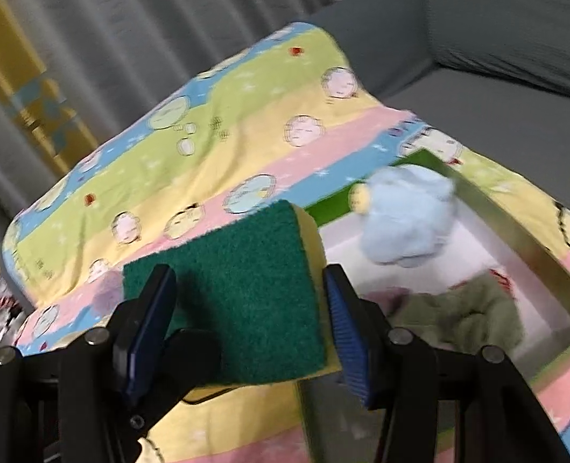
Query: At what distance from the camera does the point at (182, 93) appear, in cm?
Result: about 70.4 centimetres
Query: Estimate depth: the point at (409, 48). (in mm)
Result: about 651 millimetres
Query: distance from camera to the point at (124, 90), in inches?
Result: about 36.2 inches
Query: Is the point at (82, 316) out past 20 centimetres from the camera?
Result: yes
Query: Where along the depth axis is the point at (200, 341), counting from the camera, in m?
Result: about 0.105 metres
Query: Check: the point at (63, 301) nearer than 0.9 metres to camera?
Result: yes
